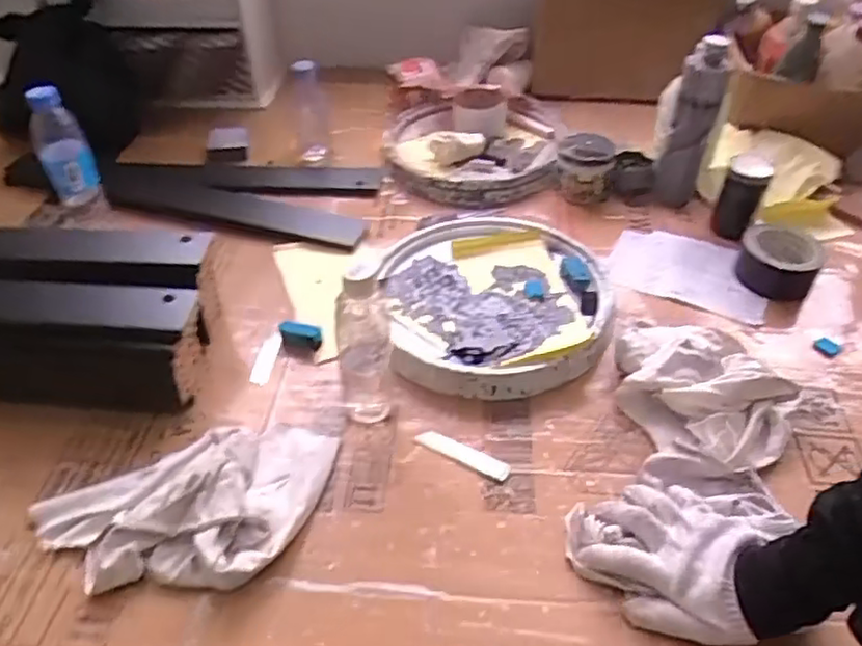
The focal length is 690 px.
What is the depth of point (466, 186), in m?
1.095
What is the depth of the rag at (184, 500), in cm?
63.6
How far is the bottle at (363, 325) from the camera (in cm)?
68.7
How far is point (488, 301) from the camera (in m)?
0.831
